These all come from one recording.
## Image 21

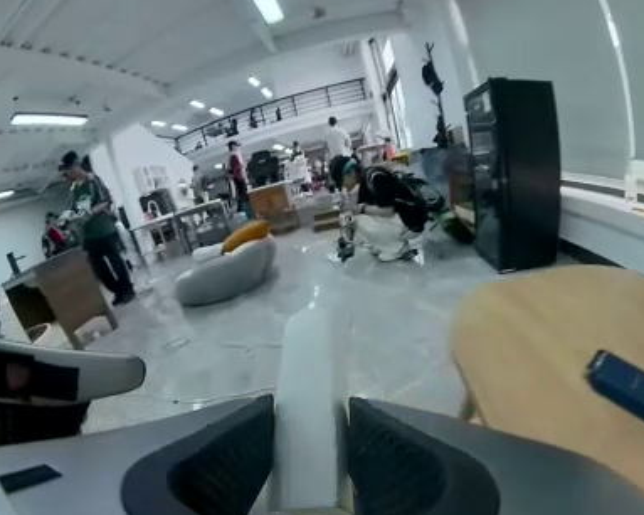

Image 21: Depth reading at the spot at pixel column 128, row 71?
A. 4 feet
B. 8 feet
B
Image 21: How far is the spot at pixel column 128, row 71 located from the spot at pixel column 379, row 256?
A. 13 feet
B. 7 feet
A
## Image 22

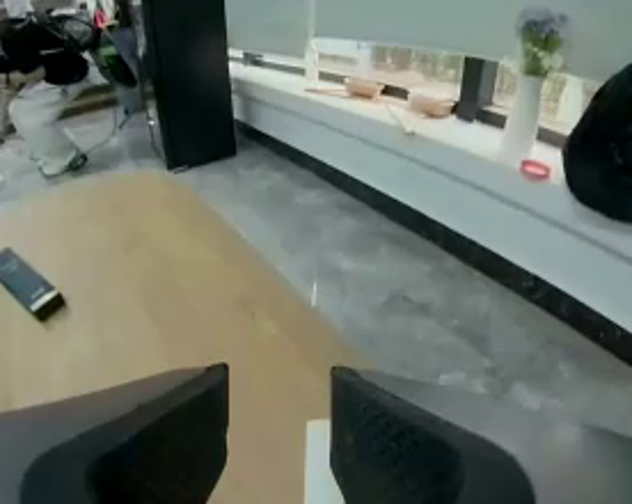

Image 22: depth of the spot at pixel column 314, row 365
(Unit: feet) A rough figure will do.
1 foot
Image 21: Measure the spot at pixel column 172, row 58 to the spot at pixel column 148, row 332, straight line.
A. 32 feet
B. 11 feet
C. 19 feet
B
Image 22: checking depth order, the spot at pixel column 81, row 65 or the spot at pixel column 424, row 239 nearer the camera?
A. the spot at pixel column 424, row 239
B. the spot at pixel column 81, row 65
A
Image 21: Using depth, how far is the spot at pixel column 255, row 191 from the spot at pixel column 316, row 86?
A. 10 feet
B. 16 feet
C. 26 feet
A
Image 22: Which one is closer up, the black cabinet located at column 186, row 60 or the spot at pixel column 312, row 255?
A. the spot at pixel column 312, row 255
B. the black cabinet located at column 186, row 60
A
